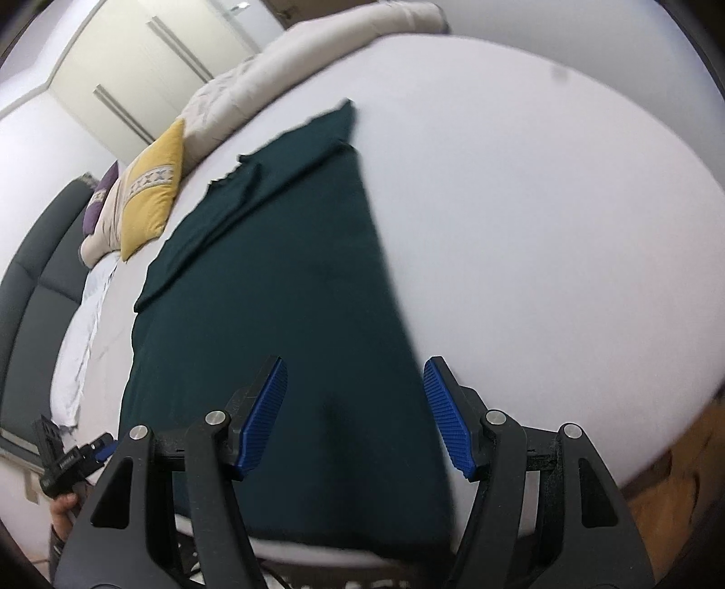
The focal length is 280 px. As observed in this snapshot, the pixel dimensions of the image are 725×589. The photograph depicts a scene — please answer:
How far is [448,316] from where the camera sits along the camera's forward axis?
0.536 feet

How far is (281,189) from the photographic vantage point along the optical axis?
33.8cm

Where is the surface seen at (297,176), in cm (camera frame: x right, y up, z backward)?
(-7.0, 14.9, -33.3)

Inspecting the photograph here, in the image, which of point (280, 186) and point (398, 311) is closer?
point (398, 311)

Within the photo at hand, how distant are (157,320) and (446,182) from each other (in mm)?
470

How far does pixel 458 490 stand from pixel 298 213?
28.6 cm

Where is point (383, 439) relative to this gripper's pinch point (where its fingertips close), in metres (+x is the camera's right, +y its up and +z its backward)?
(0.016, -0.048, -0.017)

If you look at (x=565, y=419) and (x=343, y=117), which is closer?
(x=565, y=419)

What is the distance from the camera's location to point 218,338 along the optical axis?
0.888 feet

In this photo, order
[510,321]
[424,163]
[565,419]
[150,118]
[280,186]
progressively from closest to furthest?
[565,419], [510,321], [424,163], [280,186], [150,118]

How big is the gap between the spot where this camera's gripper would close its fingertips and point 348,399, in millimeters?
50

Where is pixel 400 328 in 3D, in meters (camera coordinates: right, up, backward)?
(0.030, -0.022, -0.176)

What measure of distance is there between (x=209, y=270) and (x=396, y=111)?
1.080 ft

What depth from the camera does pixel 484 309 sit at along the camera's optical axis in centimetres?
15.3

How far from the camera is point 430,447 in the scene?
133 mm

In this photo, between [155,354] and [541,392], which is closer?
[541,392]

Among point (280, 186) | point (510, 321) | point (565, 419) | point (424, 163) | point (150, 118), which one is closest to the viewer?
point (565, 419)

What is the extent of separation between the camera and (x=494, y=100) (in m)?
0.235

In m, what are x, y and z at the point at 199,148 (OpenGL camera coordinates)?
(-0.592, 0.559, -0.860)

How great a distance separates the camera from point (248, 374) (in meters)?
0.223

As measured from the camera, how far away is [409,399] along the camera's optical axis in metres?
0.152

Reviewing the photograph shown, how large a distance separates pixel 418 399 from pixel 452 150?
0.709ft

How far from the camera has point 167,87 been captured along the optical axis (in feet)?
5.072

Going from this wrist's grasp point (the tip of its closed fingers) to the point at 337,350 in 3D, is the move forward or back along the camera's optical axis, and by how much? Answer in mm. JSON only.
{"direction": "forward", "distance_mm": 62}

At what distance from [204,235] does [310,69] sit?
733 millimetres

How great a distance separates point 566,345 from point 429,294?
92 millimetres

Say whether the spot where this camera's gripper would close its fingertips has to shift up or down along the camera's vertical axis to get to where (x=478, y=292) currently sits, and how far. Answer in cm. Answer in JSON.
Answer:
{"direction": "up", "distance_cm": 3.7}
